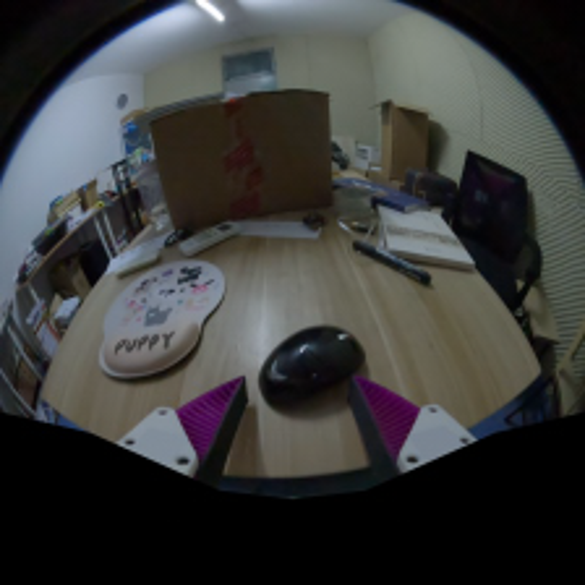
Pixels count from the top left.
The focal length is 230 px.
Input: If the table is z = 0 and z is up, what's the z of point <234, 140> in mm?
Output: 202 millimeters
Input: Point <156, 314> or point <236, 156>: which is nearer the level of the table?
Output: Point <156, 314>
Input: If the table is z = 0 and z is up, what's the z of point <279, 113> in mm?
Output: 256 millimeters
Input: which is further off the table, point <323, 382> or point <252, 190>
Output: Point <252, 190>
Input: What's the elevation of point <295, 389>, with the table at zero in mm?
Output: 28 millimeters
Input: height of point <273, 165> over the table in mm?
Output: 126 millimeters
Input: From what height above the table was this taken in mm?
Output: 198 millimeters
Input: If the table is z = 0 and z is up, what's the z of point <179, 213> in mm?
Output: 52 millimeters
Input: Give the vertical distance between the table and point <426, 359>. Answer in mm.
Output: 0 millimeters
